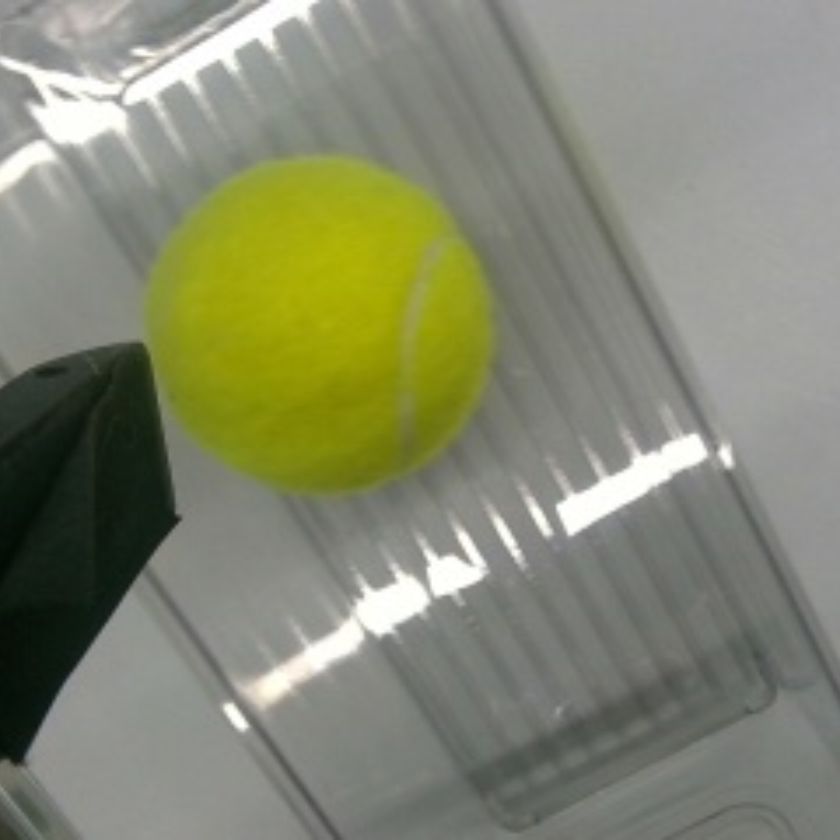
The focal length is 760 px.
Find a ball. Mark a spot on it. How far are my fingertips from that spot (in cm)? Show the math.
Where the fingertips would meet: at (527, 387), depth ~ 10.8 cm
Ball: at (316, 323), depth ~ 14.0 cm
Forward = object depth - fingertip depth = 14.0 - 10.8 = 3.2 cm
Right of the fingertips ~ -3.7 cm
Down from the fingertips ~ -1.3 cm
Total distance = sqrt(forward**2 + right**2 + down**2) = sqrt(3.2**2 + (-3.7)**2 + (-1.3)**2) = 5.1 cm
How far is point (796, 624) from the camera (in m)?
0.217
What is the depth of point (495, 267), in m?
0.192
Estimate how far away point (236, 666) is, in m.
0.212
